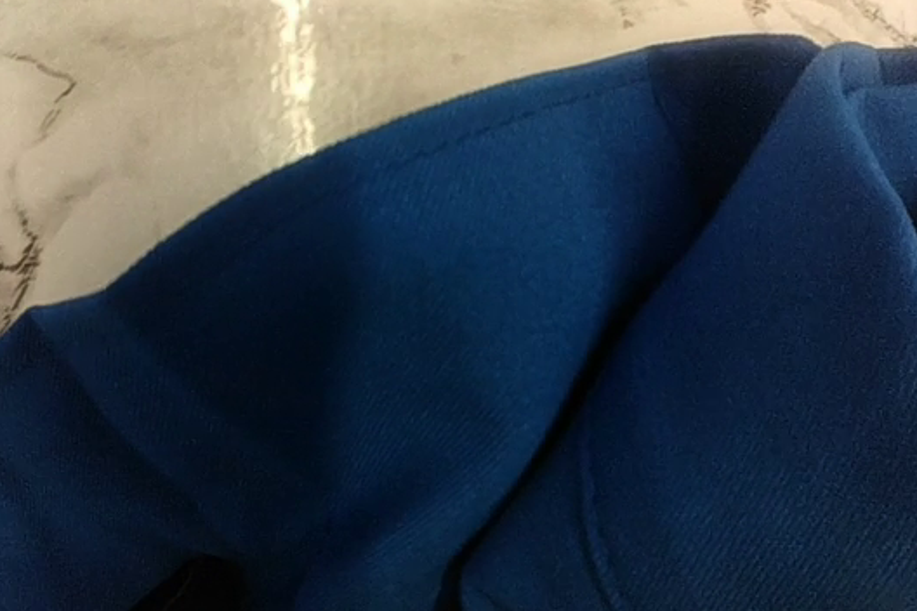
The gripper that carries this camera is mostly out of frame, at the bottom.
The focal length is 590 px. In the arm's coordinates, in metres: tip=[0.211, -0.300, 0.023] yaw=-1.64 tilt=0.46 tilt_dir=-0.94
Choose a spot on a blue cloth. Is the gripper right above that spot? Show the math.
Blue cloth: at (575, 382)
Where the gripper would land: (450, 593)
Gap right in the image ≈ 0.018 m
Gap up in the image ≈ 0.038 m
Image right, in the arm's axes = (cos(yaw), sin(yaw)) = (cos(-1.64), sin(-1.64)) = (-0.069, -0.998)
Image up, in the arm's axes = (-sin(yaw), cos(yaw)) = (0.998, -0.069)
Move = gap right · image right + gap up · image up = 0.018 · (-0.069, -0.998) + 0.038 · (0.998, -0.069) = (0.037, -0.021) m
Target = tip + move = (0.211, -0.300) + (0.037, -0.021) = (0.248, -0.321) m
Distance to move = √(0.037² + (-0.021)²) = 0.043 m
Lined up (within 0.02 m)? 0.043 ≥ 0.02, so no
